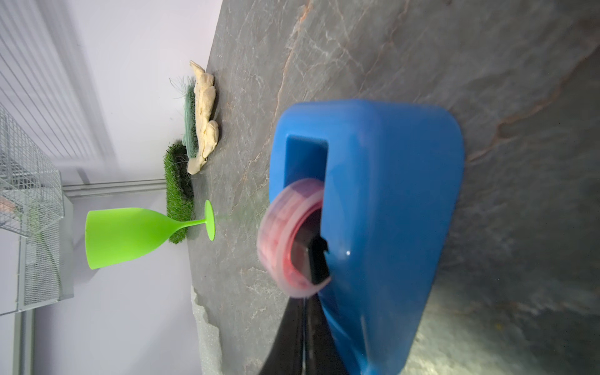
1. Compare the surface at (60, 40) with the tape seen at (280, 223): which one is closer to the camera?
The tape seen at (280, 223)
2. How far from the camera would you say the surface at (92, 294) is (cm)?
63.5 centimetres
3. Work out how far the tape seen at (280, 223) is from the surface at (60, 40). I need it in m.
0.440 metres
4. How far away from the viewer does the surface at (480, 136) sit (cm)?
7.1 centimetres
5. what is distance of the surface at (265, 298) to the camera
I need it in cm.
22.7 centimetres
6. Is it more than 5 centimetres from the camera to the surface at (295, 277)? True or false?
True
